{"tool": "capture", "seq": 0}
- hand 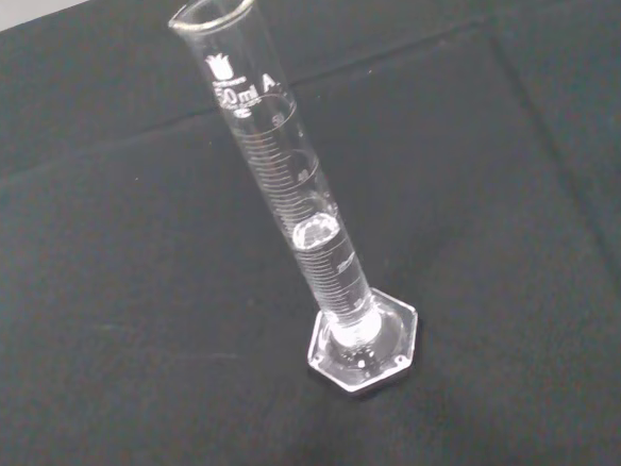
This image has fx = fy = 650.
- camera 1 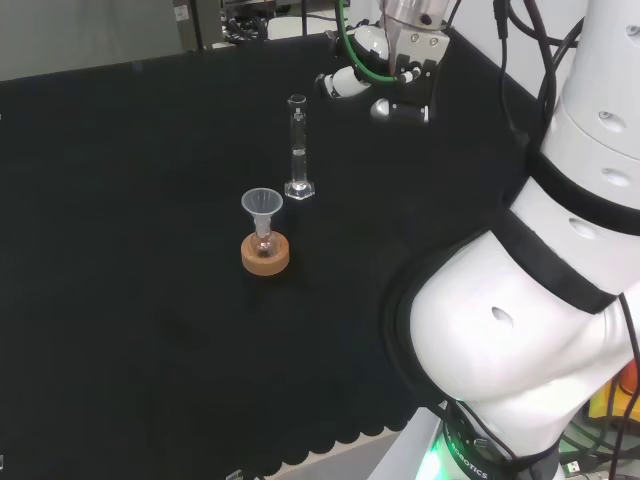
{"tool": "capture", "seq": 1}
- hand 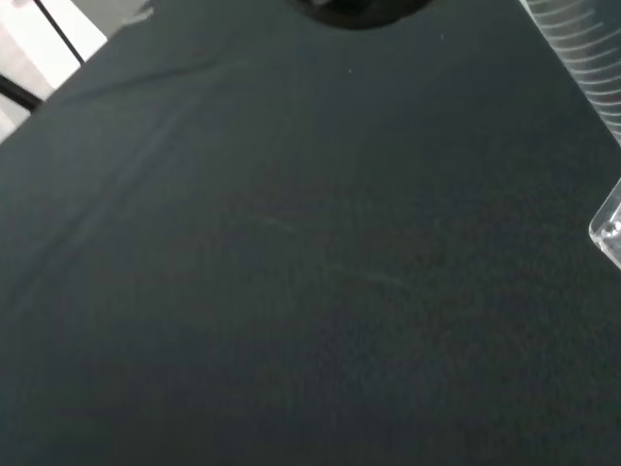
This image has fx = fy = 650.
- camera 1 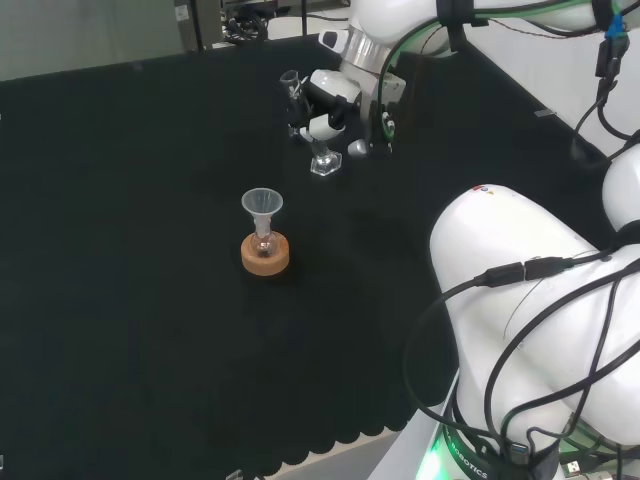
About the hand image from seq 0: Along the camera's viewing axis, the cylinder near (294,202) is 10 inches out.
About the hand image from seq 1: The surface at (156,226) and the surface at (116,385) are 5 inches apart.
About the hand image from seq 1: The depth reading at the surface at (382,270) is 11 inches.
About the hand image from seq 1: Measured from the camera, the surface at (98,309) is 14 inches away.
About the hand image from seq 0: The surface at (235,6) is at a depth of 8 inches.
